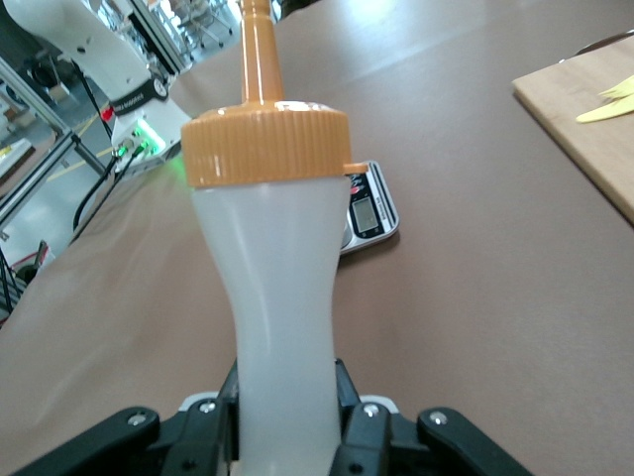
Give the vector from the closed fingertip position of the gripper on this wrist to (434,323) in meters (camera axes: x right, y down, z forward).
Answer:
(0.112, 0.014, 0.172)

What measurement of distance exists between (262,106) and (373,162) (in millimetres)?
422

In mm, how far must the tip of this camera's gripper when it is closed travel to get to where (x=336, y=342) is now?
205

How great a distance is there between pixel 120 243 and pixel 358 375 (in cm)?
53.8

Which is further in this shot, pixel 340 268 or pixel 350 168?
pixel 340 268

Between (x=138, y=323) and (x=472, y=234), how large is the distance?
42.7 centimetres

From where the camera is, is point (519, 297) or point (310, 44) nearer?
point (519, 297)

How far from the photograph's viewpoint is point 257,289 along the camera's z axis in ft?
0.324

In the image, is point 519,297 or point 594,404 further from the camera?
point 519,297

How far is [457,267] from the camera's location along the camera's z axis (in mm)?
366

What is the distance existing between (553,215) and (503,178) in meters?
0.076

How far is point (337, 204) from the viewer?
103 mm

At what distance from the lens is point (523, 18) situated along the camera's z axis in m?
0.649

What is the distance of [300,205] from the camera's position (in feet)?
0.315

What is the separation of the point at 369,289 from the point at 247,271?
30.4 cm

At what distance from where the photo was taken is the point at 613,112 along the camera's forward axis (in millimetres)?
390

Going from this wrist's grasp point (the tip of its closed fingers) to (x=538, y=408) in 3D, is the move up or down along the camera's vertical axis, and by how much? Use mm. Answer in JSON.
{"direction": "down", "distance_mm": 56}

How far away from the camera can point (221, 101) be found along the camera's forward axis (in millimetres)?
1013

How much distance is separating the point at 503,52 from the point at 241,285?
663 mm

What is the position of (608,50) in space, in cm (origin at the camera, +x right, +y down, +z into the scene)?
(35.5, -23.3, 46.7)

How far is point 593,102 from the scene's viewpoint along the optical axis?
41.4 centimetres

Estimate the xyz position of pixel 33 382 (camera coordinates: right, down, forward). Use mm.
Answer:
(-385, 192, 511)

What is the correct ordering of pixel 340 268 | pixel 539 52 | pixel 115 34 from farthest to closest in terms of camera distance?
pixel 115 34 → pixel 539 52 → pixel 340 268

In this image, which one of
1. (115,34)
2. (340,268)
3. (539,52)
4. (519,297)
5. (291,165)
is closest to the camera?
(291,165)

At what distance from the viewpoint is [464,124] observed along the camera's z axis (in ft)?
1.682

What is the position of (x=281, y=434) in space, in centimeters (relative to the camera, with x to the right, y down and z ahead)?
(-1.0, 5.2, 10.1)

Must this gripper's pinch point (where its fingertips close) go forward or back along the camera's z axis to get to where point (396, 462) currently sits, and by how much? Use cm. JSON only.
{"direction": "back", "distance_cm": 5.9}
